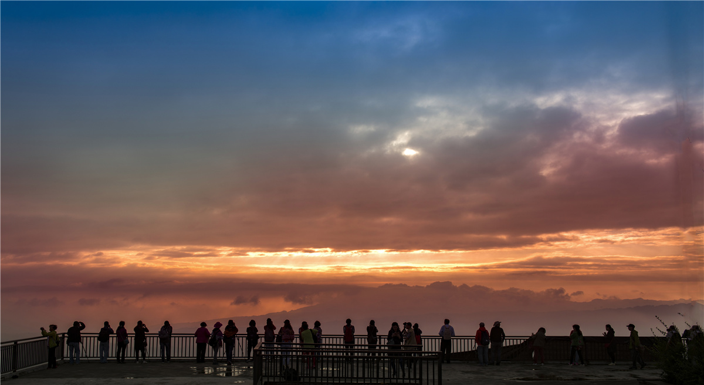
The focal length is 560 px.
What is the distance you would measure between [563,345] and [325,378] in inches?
603

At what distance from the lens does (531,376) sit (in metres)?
21.5

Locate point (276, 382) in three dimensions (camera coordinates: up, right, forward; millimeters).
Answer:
(-5990, -2398, 17578)

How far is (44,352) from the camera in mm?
23047

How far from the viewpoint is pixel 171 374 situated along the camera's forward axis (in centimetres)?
2100

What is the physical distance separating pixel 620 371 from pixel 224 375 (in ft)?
52.2

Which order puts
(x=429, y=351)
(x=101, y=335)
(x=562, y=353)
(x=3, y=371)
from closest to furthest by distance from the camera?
(x=429, y=351) → (x=3, y=371) → (x=101, y=335) → (x=562, y=353)

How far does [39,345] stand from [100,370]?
9.28 ft

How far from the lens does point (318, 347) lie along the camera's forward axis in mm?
22734

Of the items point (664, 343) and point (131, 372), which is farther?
point (131, 372)

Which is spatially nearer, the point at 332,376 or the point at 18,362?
the point at 332,376

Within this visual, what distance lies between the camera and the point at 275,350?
17.6m

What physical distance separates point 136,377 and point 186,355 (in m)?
5.68

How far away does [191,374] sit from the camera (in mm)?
21078

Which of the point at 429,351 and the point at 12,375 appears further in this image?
the point at 12,375

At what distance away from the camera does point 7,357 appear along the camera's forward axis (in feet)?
65.6

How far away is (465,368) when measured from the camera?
78.6ft

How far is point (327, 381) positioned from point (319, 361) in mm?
6686

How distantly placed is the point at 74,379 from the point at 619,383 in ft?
62.6

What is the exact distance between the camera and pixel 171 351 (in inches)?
1002

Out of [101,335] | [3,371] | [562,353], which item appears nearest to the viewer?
[3,371]

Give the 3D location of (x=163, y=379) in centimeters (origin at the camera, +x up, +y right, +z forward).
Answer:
(-647, -651, 1930)

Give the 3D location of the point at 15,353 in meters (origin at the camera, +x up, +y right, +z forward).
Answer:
(-5.91, -12.38, 20.50)
